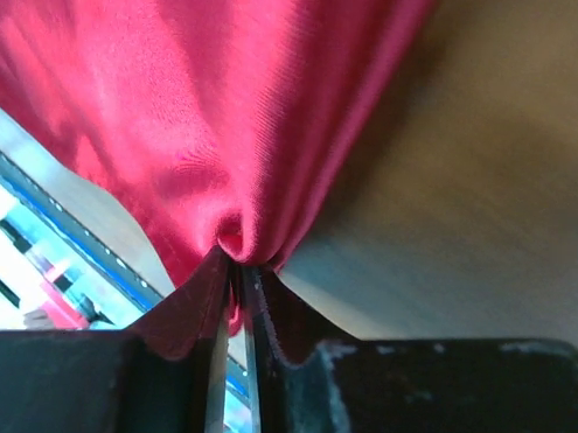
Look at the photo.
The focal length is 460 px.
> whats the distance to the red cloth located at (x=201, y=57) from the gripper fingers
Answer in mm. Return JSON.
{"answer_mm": 75}
